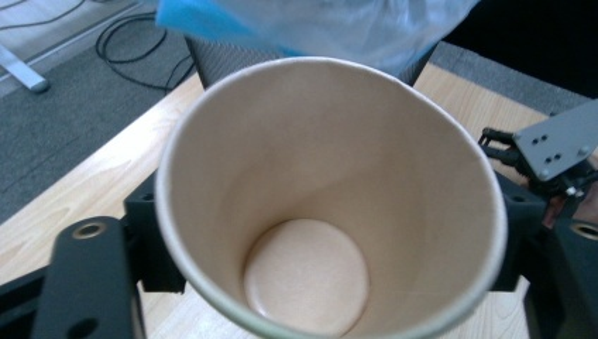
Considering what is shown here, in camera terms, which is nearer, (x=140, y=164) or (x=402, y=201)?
(x=402, y=201)

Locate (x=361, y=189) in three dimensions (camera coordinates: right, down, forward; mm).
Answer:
(24, 8, 116)

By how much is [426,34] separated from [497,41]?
50.07 inches

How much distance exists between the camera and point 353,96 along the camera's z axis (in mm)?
94

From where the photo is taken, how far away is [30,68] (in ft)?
4.36

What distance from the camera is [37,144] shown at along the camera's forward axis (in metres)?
1.17

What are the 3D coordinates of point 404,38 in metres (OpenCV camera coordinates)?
(0.050, -0.062, 0.145)

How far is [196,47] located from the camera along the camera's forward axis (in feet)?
0.74

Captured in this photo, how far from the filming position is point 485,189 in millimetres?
71

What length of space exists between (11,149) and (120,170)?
1.16 meters

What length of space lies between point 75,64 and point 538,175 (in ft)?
5.77

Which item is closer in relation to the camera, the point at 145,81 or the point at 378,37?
the point at 378,37

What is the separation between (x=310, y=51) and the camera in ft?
0.48

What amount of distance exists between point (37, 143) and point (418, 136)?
1.51 m

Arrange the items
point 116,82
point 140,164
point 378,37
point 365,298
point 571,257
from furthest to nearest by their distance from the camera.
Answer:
point 116,82 > point 140,164 > point 378,37 > point 365,298 > point 571,257

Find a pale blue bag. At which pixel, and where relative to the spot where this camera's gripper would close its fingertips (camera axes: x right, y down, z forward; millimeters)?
(316,28), offset (-2, -66, 27)

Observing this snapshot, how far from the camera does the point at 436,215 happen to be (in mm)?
85

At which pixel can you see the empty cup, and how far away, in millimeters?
(332, 205), 132 millimeters

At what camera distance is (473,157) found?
7.6 centimetres
